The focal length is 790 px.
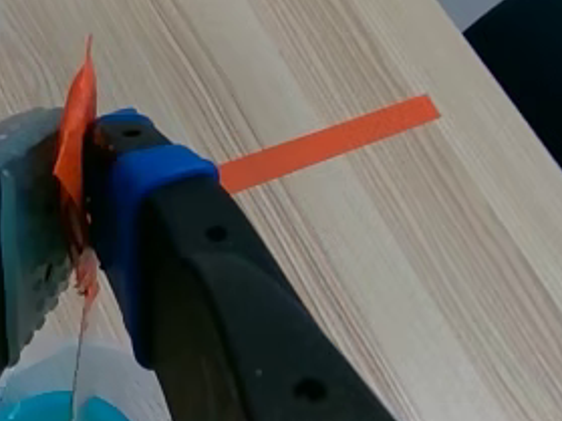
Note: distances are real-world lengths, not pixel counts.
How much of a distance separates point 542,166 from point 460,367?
0.171 metres

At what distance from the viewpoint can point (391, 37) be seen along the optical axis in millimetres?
578

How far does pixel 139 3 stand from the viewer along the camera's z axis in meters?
0.510

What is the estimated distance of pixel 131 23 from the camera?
1.645ft

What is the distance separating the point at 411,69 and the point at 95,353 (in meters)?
0.305

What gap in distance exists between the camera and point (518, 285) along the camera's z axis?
1.734 feet

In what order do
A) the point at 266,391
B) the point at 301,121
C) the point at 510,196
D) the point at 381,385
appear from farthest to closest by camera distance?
1. the point at 510,196
2. the point at 301,121
3. the point at 381,385
4. the point at 266,391

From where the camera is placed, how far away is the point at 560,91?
0.647 meters

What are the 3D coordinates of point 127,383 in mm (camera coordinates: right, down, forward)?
(-79, 89, 408)

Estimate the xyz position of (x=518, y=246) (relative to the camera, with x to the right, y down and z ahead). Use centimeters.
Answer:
(15.1, 2.2, 54.1)

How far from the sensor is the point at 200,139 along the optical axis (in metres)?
0.485

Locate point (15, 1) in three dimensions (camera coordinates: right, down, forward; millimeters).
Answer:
(-168, -133, 475)

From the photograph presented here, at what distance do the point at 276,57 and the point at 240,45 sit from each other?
0.026m

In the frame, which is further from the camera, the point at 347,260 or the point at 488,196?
the point at 488,196

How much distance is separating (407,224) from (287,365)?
1.484ft

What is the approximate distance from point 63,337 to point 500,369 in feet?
0.846

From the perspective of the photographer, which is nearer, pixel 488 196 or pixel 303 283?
pixel 303 283

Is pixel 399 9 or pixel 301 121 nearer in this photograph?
pixel 301 121

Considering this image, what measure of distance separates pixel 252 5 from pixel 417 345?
0.248 m

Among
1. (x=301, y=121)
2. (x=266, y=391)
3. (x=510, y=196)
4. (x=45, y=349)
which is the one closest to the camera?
(x=266, y=391)

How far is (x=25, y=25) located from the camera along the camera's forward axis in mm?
471

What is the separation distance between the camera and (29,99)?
452mm

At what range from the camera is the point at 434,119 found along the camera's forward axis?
560 millimetres
